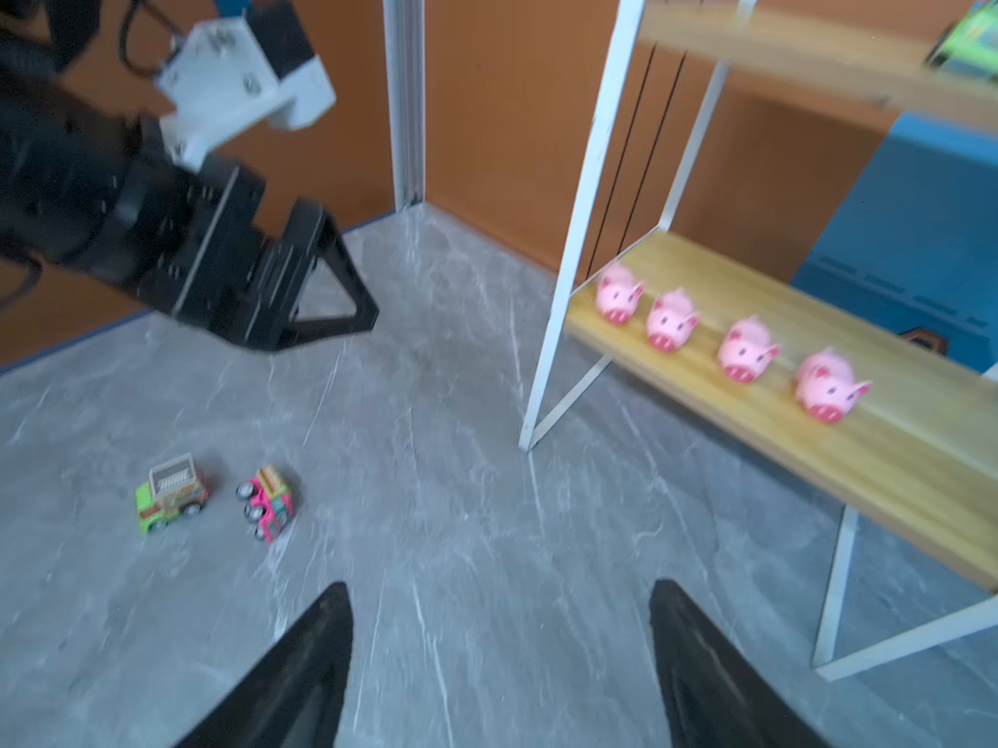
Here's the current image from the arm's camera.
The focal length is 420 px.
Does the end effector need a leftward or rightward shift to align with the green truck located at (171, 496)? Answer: With the gripper as reference, the green truck located at (171, 496) sits to the left.
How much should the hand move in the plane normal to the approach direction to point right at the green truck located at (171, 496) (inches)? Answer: To center the green truck located at (171, 496) on the tool axis, the gripper moves 9.9 inches left and 5.8 inches down.
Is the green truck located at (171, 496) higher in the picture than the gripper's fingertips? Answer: Yes.
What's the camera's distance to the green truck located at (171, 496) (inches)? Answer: Seen from the camera, the green truck located at (171, 496) lies at a depth of 12.8 inches.
